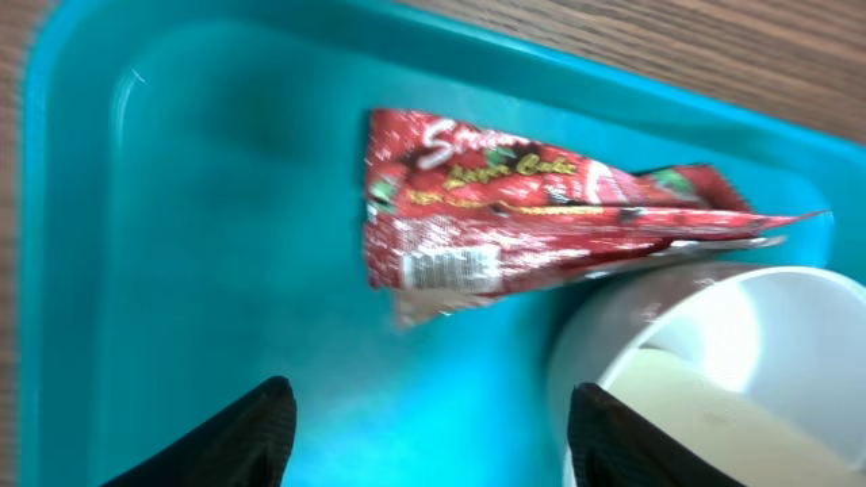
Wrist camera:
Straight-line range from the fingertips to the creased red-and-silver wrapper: 6.7 centimeters.
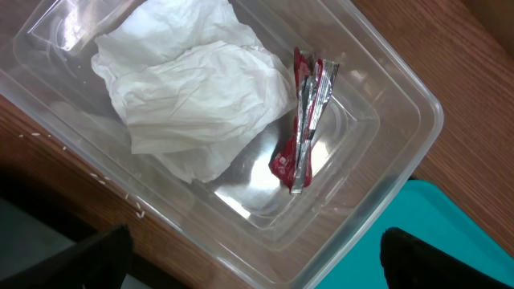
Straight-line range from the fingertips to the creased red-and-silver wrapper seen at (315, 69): 14.5 centimeters.
